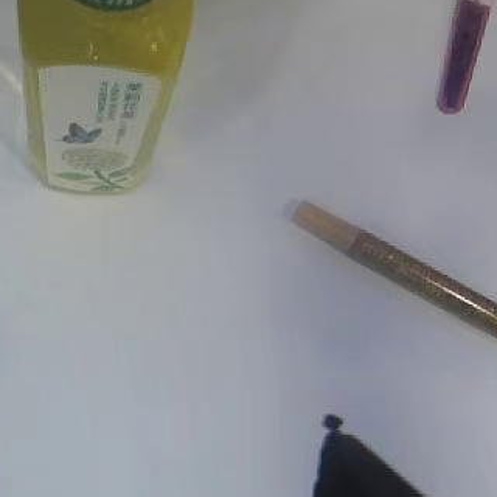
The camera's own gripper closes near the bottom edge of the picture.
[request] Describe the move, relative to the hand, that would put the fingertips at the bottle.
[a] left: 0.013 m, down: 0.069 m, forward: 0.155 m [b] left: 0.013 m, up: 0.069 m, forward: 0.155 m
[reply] [b] left: 0.013 m, up: 0.069 m, forward: 0.155 m
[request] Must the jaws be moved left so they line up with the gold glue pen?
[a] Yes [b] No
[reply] [b] No
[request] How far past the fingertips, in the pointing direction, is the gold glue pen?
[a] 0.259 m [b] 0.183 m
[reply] [a] 0.259 m
